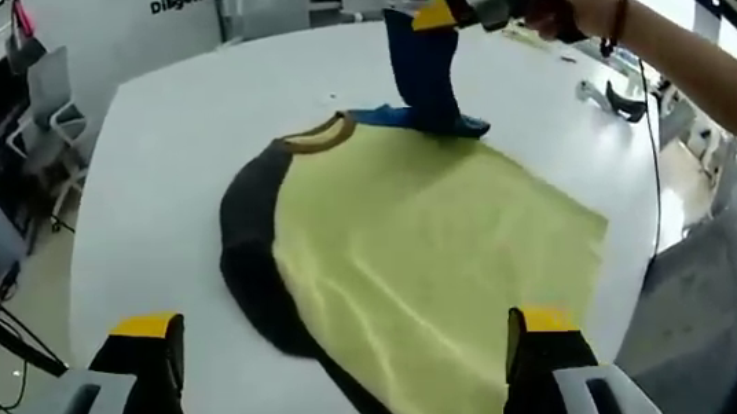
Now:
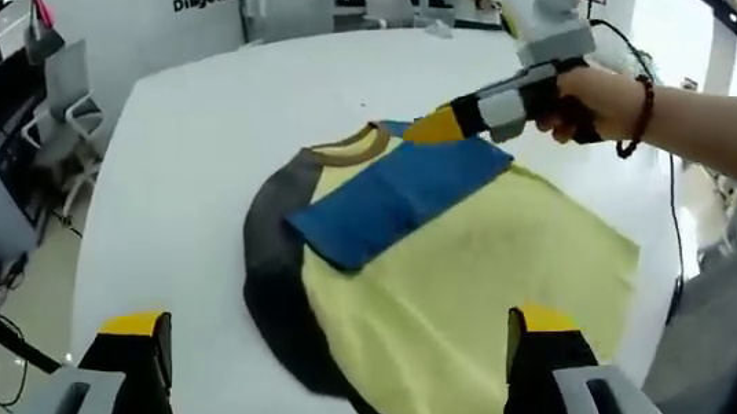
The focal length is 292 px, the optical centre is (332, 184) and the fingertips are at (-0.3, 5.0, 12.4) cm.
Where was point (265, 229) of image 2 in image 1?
[239, 214]
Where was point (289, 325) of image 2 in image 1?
[261, 295]
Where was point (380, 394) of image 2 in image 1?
[345, 352]
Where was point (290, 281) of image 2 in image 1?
[262, 257]
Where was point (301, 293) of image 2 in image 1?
[272, 266]
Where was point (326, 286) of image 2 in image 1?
[296, 260]
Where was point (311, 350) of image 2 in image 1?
[281, 315]
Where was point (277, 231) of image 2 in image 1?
[250, 215]
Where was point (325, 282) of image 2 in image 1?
[294, 256]
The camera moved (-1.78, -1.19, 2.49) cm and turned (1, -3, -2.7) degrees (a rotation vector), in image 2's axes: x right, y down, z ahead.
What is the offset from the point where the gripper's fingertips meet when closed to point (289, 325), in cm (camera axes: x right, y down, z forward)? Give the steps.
Match in image 1: (261, 295)
Lens distortion: too large to triangulate
Estimated depth: about 20.1 cm
Right of the camera: about -3.2 cm
Down from the camera: about 10.6 cm
Offset = (right, down, depth) - fingertips = (-3.2, 10.6, 20.1) - (-0.3, 5.0, 12.4) = (-2.9, 5.6, 7.7) cm
Is that point where the fingertips would close? no
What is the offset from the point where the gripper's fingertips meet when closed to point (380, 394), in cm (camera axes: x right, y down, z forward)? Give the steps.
Match in image 1: (345, 352)
Lens distortion: too large to triangulate
Estimated depth: about 16.1 cm
Right of the camera: about 3.3 cm
Down from the camera: about 14.4 cm
Offset = (right, down, depth) - fingertips = (3.3, 14.4, 16.1) - (-0.3, 5.0, 12.4) = (3.6, 9.4, 3.7) cm
Is that point where the fingertips would close? no
